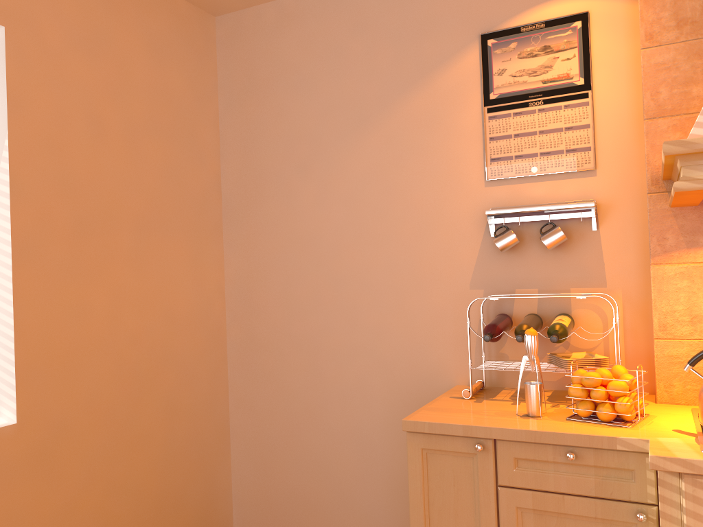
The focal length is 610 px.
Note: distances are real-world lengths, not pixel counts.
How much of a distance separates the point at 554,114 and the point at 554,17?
0.38 meters

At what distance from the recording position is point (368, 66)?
2732 mm

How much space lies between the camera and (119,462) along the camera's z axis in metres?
2.45

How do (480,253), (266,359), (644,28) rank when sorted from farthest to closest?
1. (266,359)
2. (480,253)
3. (644,28)

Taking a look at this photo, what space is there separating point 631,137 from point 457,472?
1366mm

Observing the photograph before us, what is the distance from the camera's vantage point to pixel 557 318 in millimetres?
2271

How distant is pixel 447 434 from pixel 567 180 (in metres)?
1.10

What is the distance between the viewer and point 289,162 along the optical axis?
2.92 meters

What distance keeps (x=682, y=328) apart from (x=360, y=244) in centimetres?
132

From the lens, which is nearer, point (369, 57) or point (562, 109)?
point (562, 109)

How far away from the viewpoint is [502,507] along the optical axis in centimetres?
187

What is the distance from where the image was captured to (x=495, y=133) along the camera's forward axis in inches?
97.5

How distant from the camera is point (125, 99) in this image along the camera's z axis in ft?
8.40

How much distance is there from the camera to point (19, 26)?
2.14 metres

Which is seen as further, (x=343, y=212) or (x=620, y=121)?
(x=343, y=212)

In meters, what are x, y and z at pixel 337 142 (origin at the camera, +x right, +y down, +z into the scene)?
(-0.06, -0.56, 2.80)

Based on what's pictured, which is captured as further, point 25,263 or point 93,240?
point 93,240

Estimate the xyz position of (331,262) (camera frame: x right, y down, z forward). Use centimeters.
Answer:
(-9, 0, 282)

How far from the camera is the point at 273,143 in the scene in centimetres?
296

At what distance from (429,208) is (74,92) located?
148 cm

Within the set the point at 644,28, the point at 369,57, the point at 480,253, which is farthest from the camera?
the point at 369,57

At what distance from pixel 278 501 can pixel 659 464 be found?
193 cm

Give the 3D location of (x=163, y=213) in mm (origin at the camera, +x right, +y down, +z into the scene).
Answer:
(-844, -226, 2726)
